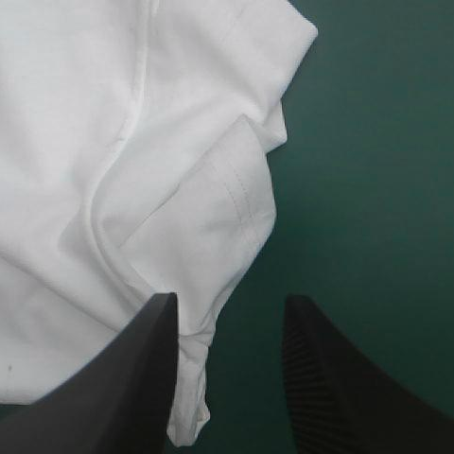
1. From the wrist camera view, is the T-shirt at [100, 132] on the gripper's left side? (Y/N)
Y
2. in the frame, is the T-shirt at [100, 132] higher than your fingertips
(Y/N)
Y
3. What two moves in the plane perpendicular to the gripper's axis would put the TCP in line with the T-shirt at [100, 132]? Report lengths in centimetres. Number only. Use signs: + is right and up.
[-5.9, 2.8]
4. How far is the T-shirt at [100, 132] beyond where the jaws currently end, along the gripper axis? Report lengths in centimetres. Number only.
11.1
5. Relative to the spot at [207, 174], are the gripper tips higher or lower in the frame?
lower
